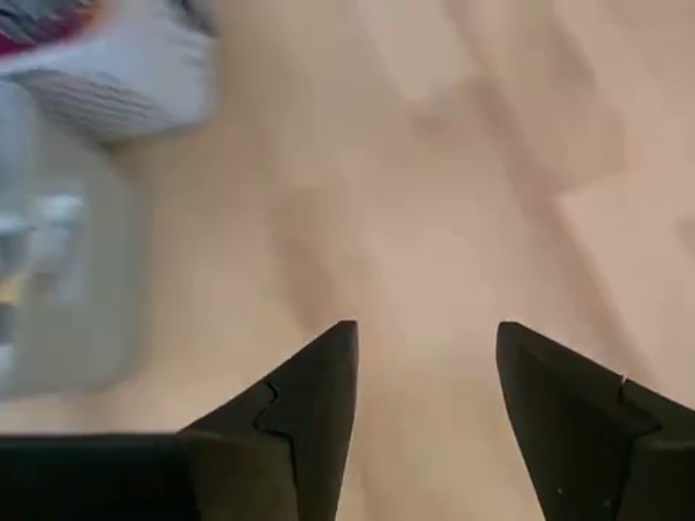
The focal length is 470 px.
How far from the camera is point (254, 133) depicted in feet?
0.902

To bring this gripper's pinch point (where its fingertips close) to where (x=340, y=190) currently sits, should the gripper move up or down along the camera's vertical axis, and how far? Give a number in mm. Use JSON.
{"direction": "up", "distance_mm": 58}

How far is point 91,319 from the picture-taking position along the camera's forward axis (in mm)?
230

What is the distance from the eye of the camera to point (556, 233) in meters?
0.222

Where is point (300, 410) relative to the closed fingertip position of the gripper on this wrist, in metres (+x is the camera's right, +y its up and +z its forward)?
(-0.026, -0.001, -0.042)

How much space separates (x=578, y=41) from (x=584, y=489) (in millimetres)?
247

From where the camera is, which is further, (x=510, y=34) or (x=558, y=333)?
(x=510, y=34)

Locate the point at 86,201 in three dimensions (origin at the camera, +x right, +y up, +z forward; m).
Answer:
(-0.125, 0.028, 0.236)

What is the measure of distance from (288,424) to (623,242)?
208 mm

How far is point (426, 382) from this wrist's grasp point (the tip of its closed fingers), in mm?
121

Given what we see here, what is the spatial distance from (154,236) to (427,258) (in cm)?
15.6

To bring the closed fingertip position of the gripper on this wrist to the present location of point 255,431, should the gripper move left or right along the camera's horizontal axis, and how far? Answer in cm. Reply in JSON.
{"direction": "left", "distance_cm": 3.1}

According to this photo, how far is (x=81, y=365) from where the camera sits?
0.225m

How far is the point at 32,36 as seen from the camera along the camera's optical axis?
21.9 cm

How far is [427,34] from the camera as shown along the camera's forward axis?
0.861 ft

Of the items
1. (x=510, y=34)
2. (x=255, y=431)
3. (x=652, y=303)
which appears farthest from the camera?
(x=510, y=34)

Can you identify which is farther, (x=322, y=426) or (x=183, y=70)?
(x=183, y=70)

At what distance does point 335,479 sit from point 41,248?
178 mm

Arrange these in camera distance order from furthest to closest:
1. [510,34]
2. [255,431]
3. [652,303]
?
[510,34], [652,303], [255,431]

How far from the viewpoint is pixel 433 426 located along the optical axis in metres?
0.216

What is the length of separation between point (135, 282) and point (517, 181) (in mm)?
211

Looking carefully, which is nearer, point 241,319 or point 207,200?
point 241,319

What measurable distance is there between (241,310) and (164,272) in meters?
0.052

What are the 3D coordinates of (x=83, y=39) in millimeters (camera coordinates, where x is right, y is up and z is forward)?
(-109, 92, 204)

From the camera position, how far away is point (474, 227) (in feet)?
0.761

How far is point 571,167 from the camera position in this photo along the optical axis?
227mm

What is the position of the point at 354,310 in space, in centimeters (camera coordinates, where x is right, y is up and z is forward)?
(0.4, -2.5, 23.8)
